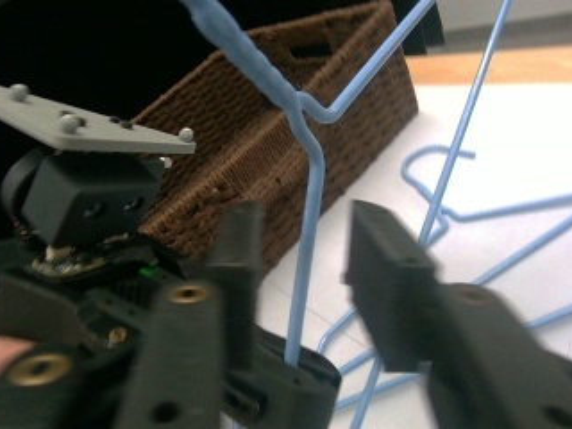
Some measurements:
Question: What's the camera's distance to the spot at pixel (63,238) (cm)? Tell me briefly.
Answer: Around 14.2 centimeters.

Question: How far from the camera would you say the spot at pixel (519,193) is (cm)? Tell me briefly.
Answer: That's 29.4 centimeters.

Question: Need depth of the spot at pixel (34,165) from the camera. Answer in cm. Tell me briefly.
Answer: I'd say 13.5 centimeters.

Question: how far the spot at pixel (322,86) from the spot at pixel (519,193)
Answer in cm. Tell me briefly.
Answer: About 17.3 centimeters apart.

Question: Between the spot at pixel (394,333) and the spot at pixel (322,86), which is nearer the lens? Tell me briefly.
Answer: The spot at pixel (394,333) is nearer the lens.

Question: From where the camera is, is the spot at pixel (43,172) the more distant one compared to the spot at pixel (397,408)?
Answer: Nope

